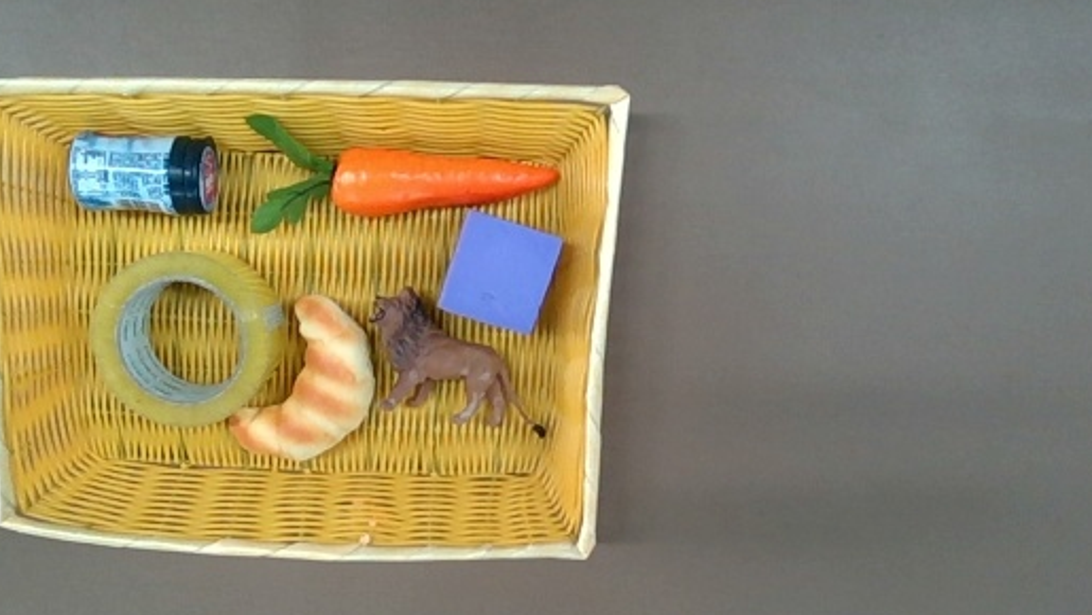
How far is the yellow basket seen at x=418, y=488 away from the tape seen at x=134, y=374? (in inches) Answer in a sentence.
The estimated distance from the tape seen at x=134, y=374 to the yellow basket seen at x=418, y=488 is 8 in.
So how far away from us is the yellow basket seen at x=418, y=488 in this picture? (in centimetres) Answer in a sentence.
The distance between the lens and the yellow basket seen at x=418, y=488 is 57 cm.
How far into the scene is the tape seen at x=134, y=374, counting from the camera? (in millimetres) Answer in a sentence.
The z-distance from the camera to the tape seen at x=134, y=374 is 523 mm.
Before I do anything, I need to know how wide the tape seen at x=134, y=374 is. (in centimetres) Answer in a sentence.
The tape seen at x=134, y=374 has a width of 12 cm.
